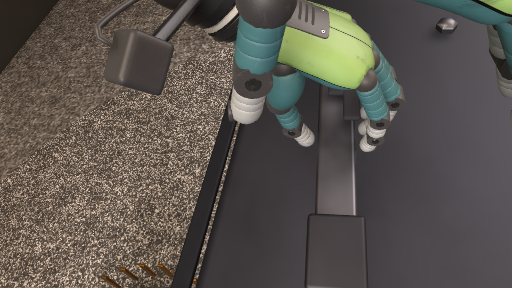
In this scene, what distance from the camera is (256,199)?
441mm

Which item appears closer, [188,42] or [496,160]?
[496,160]

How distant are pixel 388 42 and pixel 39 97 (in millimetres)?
1799

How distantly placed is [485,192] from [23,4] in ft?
8.111

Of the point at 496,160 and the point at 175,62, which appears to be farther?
the point at 175,62

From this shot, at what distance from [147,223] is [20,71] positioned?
4.167 feet

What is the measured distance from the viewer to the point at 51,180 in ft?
5.049

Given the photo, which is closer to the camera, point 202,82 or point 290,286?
point 290,286

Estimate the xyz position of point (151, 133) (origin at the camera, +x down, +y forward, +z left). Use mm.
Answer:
(-43, 1597, 428)

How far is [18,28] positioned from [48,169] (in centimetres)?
103.5

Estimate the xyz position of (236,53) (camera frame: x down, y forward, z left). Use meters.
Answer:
(-0.036, 0.156, 0.008)

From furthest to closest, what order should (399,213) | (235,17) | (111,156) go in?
(111,156)
(399,213)
(235,17)

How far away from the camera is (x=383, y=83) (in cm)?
29.8

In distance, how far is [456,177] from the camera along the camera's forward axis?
16.30 inches

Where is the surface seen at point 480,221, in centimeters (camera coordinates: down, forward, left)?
(7.6, 38.2, -22.0)

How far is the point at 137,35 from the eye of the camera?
0.171 metres

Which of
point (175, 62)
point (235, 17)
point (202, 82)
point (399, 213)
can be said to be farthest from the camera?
point (175, 62)

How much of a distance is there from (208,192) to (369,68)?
24.9cm

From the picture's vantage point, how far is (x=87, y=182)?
59.08 inches

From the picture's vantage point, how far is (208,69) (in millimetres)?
1774

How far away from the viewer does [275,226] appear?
417mm

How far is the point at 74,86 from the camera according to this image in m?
1.871

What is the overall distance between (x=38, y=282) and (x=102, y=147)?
21.63 inches
